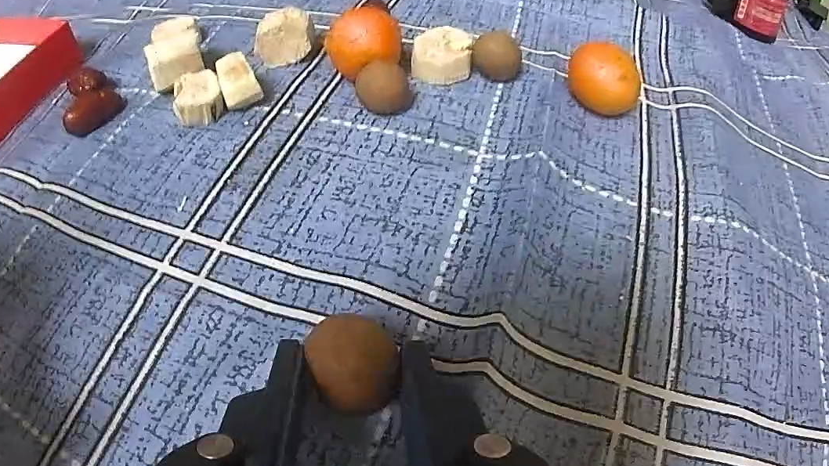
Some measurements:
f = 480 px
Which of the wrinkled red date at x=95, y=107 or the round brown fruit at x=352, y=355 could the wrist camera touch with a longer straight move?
the wrinkled red date
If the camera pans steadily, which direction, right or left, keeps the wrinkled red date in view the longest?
left
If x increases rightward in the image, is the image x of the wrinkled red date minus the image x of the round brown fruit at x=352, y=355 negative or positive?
negative
